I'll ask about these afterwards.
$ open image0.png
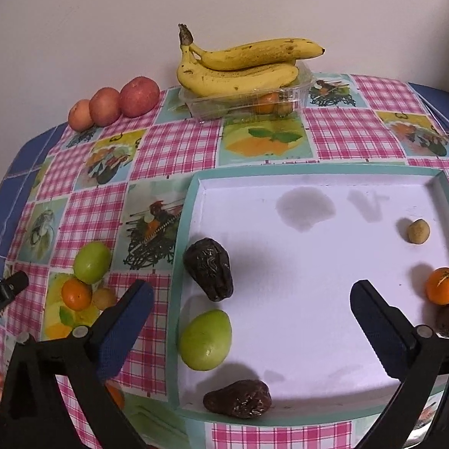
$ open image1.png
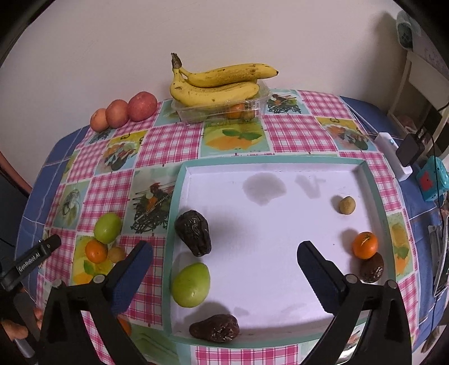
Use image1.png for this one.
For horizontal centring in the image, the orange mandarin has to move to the left.
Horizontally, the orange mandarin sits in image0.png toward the right.
